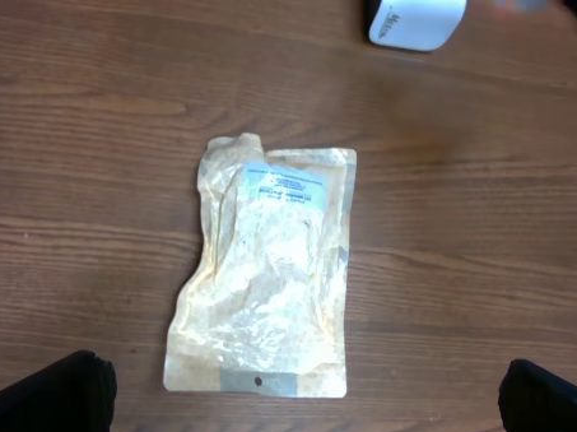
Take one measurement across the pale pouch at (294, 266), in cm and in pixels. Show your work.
True size ≈ 13.1 cm
Opposite edges: (200, 261), (346, 269)
Apparent size = √((346 − 200)² + (269 − 261)²) = 146 px
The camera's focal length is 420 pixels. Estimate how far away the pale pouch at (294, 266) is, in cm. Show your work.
Depth = focal length × true size ÷ apparent size = 420 × 13.1 ÷ 146 = 37.7 cm
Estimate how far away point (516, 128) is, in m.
0.474
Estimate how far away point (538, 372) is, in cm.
8.3
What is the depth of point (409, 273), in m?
0.415
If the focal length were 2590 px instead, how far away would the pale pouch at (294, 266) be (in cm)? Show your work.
Depth = focal length × true size ÷ apparent size = 2590 × 13.1 ÷ 146 = 232.4 cm
